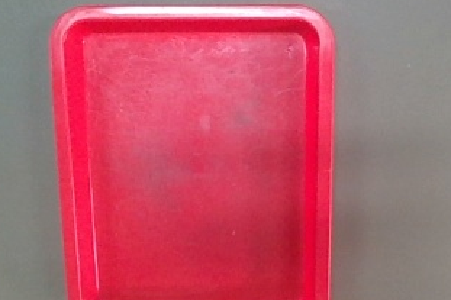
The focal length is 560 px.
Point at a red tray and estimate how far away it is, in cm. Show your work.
Pixel: (193, 112)
Edge pixels: (59, 173), (331, 171)
Size in pixels = sqrt((331 - 59)**2 + (173 - 171)**2) = 272 px
Actual size ~ 26.2 cm
Distance from the camera = focal length * actual size / size in pixels = 560 * 26.2 / 272 = 53.9 cm
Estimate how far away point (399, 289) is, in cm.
60.2
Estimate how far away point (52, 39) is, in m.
0.517
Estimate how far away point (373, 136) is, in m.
0.569
